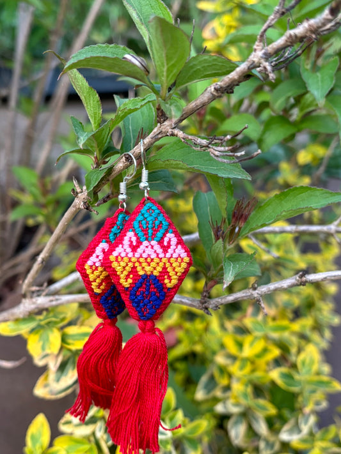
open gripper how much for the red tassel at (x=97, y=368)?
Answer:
Close to 0.5 inches.
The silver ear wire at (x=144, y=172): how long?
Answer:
Looks like 0.7 inches.
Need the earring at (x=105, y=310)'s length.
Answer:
Estimated 3.5 inches.
